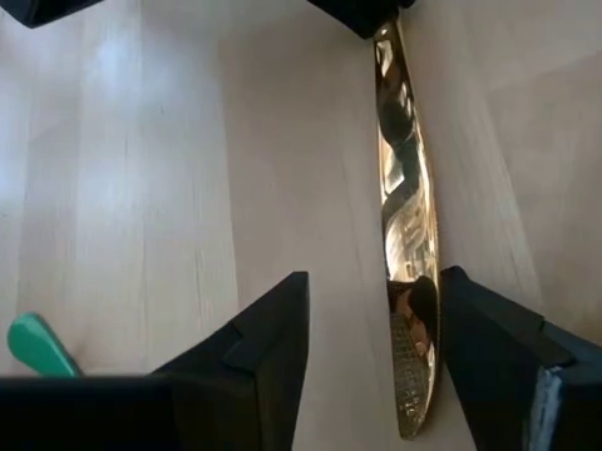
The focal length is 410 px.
From the lens, the spot at pixel <218, 249> is about 5.8 in away.
The distance from the camera to the spot at pixel <69, 217> is 7.9 in.
From the lens, the spot at pixel <325, 174> is about 5.1 in away.
Of the spot at pixel <202, 285> and the spot at pixel <454, 127>, nearest the camera position is the spot at pixel <454, 127>.
Given the spot at pixel <478, 337> and the spot at pixel <330, 221>, the farther one from the lens is the spot at pixel <330, 221>.
The straight-line distance between the spot at pixel <478, 337> and the spot at pixel <218, 249> is 3.8 in.
